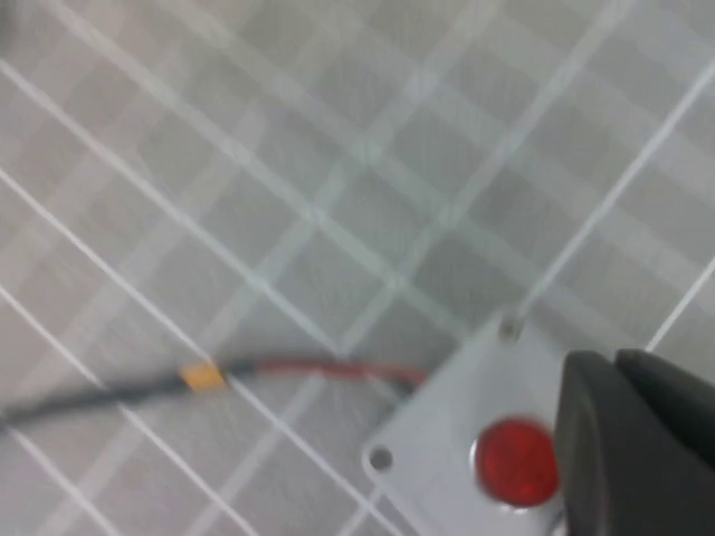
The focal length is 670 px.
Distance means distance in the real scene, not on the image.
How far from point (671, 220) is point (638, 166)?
2.7cm

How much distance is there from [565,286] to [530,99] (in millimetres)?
85

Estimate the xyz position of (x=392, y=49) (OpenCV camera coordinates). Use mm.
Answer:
(20, -105, 314)

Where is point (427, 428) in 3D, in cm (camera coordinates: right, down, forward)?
(2.5, 4.9, 21.5)

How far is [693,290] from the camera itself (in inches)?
10.95

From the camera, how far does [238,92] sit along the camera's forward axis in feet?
1.050

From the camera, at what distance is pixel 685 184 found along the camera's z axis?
0.286 metres

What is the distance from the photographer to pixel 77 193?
1.053 ft

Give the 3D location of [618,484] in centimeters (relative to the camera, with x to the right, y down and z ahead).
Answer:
(2.6, 2.0, 6.6)

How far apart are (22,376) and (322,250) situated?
146 millimetres

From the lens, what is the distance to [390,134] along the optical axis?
0.307m

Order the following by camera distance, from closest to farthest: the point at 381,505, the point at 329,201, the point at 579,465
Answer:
the point at 579,465
the point at 381,505
the point at 329,201

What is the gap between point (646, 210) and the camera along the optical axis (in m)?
0.286

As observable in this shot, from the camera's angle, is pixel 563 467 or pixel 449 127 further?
pixel 449 127

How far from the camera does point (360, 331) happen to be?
29.1 cm

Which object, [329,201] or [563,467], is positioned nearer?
[563,467]

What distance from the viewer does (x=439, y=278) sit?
0.957ft

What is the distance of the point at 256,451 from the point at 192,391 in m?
0.038

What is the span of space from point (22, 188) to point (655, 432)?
31.6cm

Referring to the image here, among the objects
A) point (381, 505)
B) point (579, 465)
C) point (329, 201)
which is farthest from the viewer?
point (329, 201)

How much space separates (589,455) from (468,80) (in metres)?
0.241

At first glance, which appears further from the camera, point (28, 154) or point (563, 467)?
point (28, 154)

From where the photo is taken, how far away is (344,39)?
0.318 m
